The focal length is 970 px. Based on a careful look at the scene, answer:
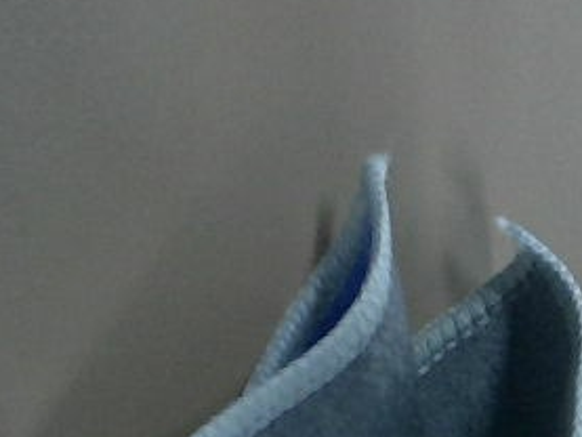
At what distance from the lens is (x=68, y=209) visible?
0.168 m

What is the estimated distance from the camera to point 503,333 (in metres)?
0.204

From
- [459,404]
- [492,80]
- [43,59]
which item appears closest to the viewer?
[43,59]

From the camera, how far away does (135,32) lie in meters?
0.175

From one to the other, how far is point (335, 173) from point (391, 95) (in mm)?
22

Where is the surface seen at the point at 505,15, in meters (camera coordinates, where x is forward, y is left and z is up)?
(0.223, -0.049, 0.047)

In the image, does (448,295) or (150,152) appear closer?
(150,152)

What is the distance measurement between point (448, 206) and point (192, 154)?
0.207 ft

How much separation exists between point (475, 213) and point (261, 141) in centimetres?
5.7

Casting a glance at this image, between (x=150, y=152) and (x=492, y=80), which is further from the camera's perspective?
(x=492, y=80)

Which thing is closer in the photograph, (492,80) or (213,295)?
(213,295)

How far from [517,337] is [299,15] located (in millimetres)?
80

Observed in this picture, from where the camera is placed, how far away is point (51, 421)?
16.7cm

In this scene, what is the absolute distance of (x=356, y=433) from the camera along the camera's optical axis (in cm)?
17.9

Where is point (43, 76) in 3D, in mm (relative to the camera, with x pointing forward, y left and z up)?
(166, 43, 25)

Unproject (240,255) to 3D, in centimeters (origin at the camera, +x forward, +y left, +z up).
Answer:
(18.6, 1.0, -0.7)

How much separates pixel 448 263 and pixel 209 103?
0.067 meters

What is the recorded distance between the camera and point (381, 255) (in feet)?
0.643

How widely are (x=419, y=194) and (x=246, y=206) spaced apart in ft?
0.139

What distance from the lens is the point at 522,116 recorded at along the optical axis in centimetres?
22.6

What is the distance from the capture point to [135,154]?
0.175 meters

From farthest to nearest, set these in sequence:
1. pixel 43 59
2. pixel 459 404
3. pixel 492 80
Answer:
1. pixel 492 80
2. pixel 459 404
3. pixel 43 59

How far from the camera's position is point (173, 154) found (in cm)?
17.9
